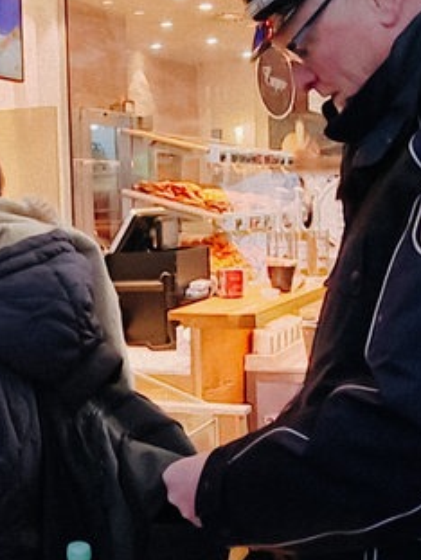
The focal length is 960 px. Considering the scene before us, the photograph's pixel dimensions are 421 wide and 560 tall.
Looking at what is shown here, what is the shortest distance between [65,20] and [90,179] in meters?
1.30

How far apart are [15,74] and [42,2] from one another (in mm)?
1869

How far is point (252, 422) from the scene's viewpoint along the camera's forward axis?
3641 mm

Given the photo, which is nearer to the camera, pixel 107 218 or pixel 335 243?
pixel 335 243

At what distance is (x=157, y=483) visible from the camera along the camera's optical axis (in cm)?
135

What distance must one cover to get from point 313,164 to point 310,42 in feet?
12.4

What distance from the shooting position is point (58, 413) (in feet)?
4.43

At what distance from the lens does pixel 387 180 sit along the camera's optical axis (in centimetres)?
115

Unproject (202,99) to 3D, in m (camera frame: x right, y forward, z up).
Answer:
(-0.08, 8.86, 1.66)

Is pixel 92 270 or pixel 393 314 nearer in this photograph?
pixel 393 314

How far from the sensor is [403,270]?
3.37 ft

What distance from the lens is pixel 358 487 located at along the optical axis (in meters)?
1.01

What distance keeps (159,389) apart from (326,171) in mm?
2040

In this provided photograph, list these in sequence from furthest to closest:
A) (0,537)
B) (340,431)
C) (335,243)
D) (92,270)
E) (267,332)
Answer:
(335,243)
(267,332)
(92,270)
(0,537)
(340,431)

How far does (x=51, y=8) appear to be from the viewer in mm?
7689

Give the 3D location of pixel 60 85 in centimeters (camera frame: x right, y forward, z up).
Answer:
(-122, 778, 158)

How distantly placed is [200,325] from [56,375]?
6.68 ft

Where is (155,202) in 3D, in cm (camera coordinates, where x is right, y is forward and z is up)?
(-26, 461, 37)

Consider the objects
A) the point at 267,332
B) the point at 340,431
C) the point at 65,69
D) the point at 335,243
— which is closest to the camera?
the point at 340,431

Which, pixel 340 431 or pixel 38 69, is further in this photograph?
pixel 38 69

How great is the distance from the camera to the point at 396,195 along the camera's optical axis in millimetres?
1126

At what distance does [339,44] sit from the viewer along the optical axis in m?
1.22

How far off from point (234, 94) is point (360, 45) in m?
7.52
